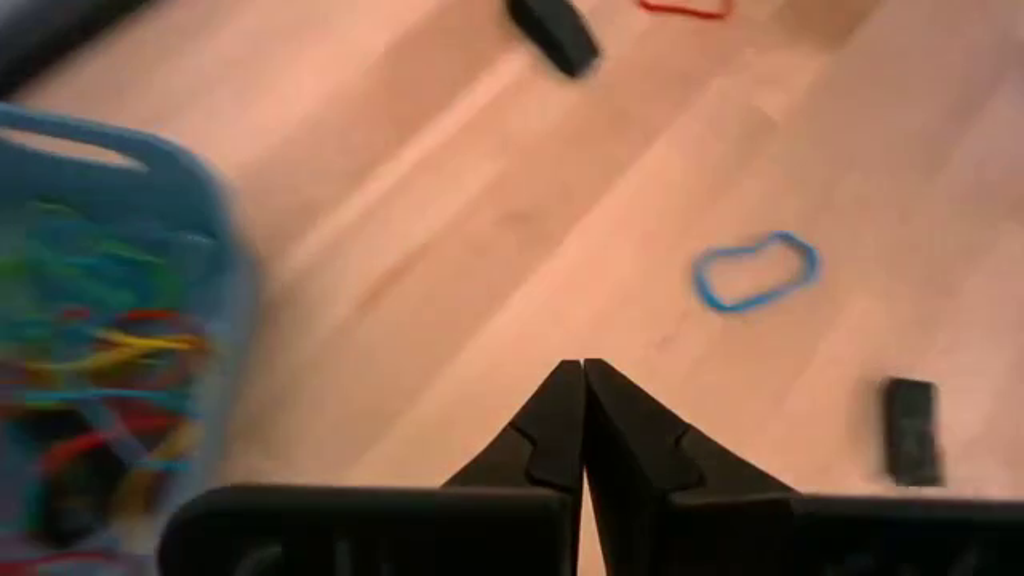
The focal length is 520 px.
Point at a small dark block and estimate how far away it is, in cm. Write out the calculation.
Position in the image: (908, 394)
Endpoints: (908, 380), (915, 485)
Span in the image = sqrt((915 - 908)^2 + (485 - 380)^2) = 105 px
True span ≈ 5.2 cm
Distance from the camera = focal length * true span / span in the image = 520 * 5.2 / 105 = 25.8 cm
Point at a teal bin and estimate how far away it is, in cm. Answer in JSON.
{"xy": [144, 194], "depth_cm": 21.8}
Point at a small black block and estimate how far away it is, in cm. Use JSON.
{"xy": [570, 53], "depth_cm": 28.0}
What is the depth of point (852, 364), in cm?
27.8
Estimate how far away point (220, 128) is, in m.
0.258
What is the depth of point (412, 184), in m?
0.266
